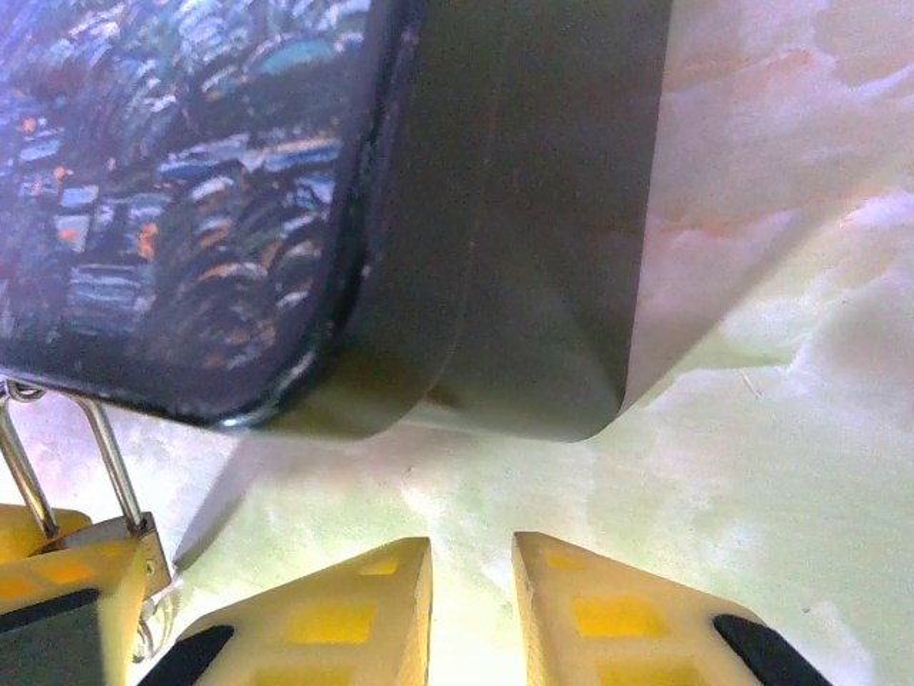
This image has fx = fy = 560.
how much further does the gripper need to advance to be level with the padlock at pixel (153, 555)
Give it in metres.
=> Depth-wise, along the approach, the padlock at pixel (153, 555) lies in front of the fingers by 0.053 metres.
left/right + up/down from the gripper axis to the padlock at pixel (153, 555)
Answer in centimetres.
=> To center the padlock at pixel (153, 555) on the tool axis, the gripper moves 9.3 centimetres to the left and 5.3 centimetres down.
